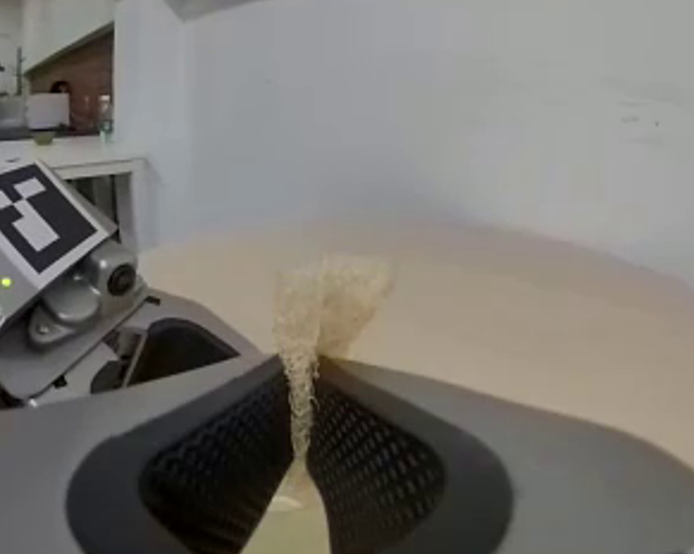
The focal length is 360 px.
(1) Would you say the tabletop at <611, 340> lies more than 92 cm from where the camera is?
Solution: No.
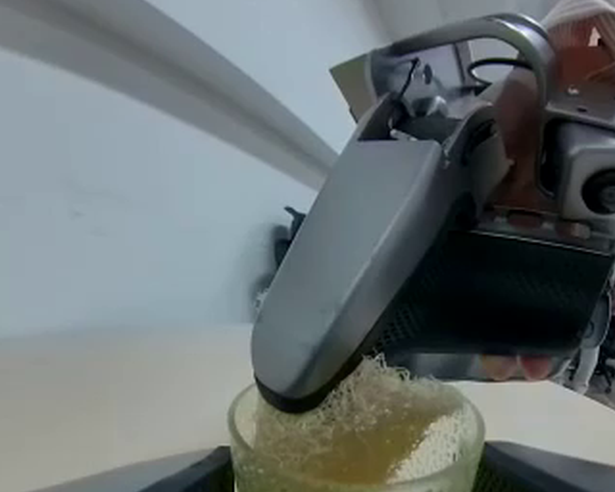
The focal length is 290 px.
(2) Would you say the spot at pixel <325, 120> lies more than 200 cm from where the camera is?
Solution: No.
